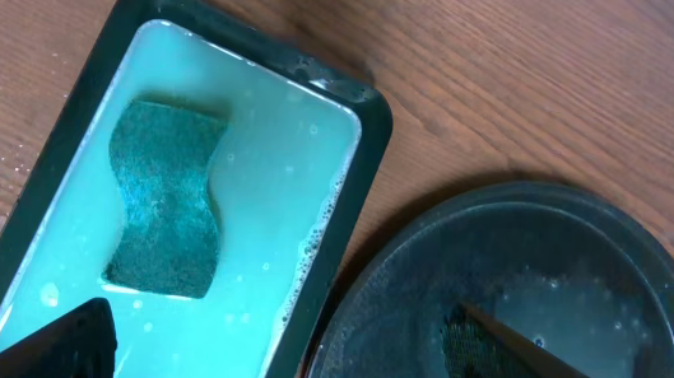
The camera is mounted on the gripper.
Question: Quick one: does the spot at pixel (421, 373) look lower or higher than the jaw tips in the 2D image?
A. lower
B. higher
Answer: A

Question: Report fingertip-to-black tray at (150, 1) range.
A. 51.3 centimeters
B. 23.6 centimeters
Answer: B

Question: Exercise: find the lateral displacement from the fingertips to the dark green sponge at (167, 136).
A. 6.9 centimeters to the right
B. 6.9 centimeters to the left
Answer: B

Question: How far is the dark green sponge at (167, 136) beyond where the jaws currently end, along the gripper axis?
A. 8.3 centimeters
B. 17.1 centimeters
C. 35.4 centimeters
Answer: B

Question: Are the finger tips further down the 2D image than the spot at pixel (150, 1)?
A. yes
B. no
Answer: A

